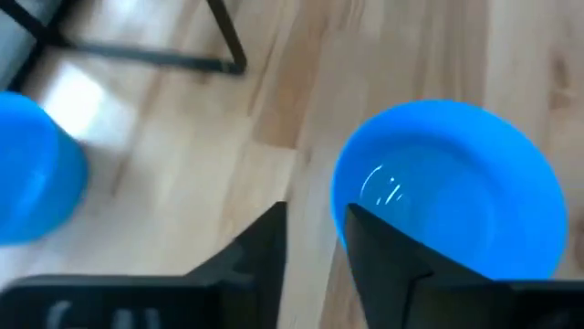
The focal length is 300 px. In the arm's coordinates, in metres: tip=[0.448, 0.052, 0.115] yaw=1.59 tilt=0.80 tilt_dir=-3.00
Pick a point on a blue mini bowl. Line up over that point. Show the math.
Blue mini bowl: pixel (447, 184)
Where the gripper would land: (328, 258)
Offset right in the picture ≈ 0.081 m
Offset up in the picture ≈ 0.044 m
Picture right, in the arm's axes = (cos(yaw), sin(yaw)) = (cos(1.59), sin(1.59)) = (-0.019, 1.000)
Picture up, in the arm's axes = (-sin(yaw), cos(yaw)) = (-1.000, -0.019)
Move = offset right × picture right + offset up × picture up = 0.081 × (-0.019, 1.000) + 0.044 × (-1.000, -0.019) = (-0.046, 0.080) m
New position = tip + move = (0.448, 0.052) + (-0.046, 0.080) = (0.402, 0.132) m
Distance to move = √((-0.046)² + 0.080²) = 0.092 m
Lined up before moving (within 0.02 m)? 0.092 ≥ 0.02, so no
